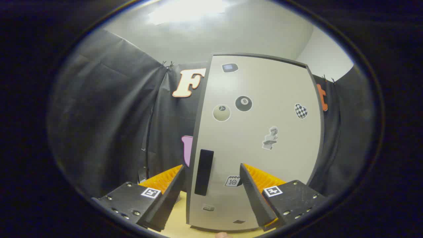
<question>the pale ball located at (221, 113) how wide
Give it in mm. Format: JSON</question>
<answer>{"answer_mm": 42}</answer>
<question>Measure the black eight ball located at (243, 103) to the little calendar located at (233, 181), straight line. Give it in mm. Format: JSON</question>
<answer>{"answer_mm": 211}</answer>
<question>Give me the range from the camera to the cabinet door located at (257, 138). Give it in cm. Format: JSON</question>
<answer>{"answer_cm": 22.6}</answer>
